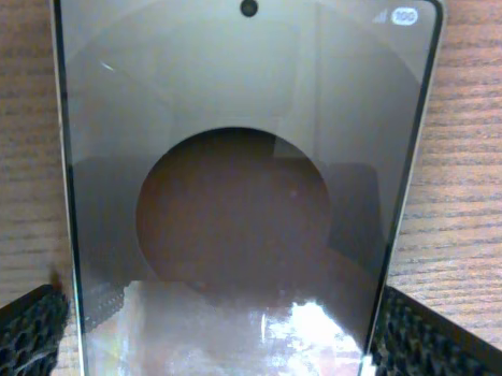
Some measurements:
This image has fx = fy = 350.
Check the distance from my fingertips to the phone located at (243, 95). Report lengths in centimetres. Reply in plain English.
Answer: About 6 cm straight-line.
